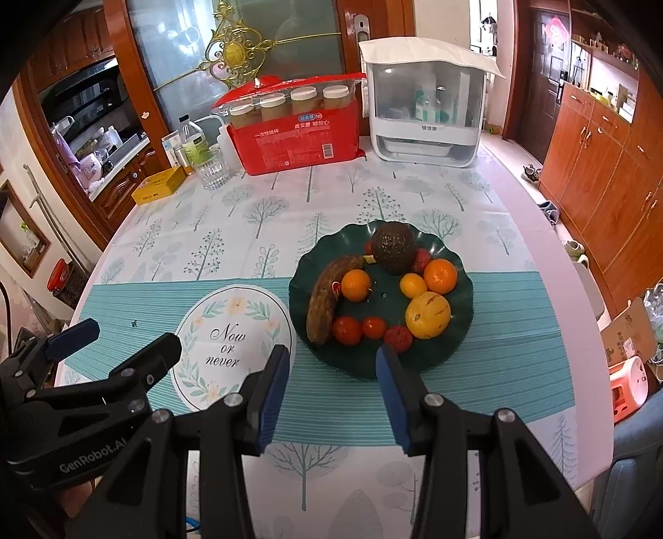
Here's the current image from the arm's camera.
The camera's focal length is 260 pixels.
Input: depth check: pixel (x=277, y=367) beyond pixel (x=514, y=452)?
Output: yes
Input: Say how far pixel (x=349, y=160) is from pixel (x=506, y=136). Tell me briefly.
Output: Close to 3035 millimeters.
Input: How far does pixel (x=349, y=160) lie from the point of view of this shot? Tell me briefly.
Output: Approximately 557 millimeters.
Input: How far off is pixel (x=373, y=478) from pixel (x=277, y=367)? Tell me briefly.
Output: Roughly 215 millimeters in a straight line.
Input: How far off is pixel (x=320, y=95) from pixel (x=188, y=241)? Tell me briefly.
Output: Close to 412 millimeters.
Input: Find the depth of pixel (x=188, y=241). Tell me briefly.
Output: Estimated at 464 millimeters.
